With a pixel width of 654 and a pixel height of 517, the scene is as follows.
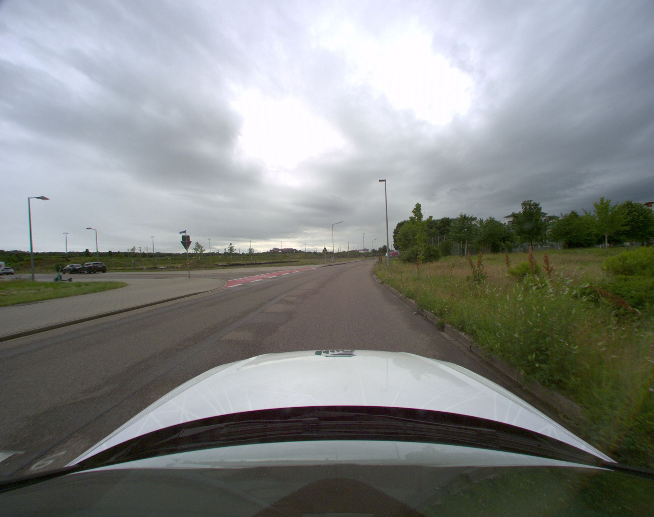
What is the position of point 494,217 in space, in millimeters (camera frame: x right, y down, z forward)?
(36298, -8690, 54536)

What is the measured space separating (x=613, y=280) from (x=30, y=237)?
34.9 m

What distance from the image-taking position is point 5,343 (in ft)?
14.3

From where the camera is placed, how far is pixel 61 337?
184 inches

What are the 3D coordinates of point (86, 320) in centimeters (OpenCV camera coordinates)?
(-590, 150, 590)

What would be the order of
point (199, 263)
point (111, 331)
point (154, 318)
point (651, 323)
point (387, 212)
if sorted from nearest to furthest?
point (651, 323) → point (111, 331) → point (154, 318) → point (387, 212) → point (199, 263)

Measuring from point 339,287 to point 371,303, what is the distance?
3727 millimetres

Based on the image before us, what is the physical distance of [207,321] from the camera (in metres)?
5.56

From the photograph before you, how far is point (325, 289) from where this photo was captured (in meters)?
10.6

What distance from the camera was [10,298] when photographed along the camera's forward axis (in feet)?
31.8

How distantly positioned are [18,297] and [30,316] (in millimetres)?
6073

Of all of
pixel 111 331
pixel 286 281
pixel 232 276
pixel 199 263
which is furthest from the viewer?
pixel 199 263

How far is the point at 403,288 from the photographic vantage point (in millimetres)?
8353

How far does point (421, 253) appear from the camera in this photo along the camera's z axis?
2059 centimetres

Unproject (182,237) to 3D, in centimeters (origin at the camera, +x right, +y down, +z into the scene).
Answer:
(-1181, -152, 1937)

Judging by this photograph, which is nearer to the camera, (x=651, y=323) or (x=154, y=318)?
(x=651, y=323)

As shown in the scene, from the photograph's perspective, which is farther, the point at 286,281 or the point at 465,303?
the point at 286,281

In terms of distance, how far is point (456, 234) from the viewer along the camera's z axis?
25774 millimetres

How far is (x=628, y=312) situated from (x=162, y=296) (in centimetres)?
1183

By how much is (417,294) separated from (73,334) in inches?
308

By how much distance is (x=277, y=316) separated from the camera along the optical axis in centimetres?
595

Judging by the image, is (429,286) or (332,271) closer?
(429,286)

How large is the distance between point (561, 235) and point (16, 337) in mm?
77848
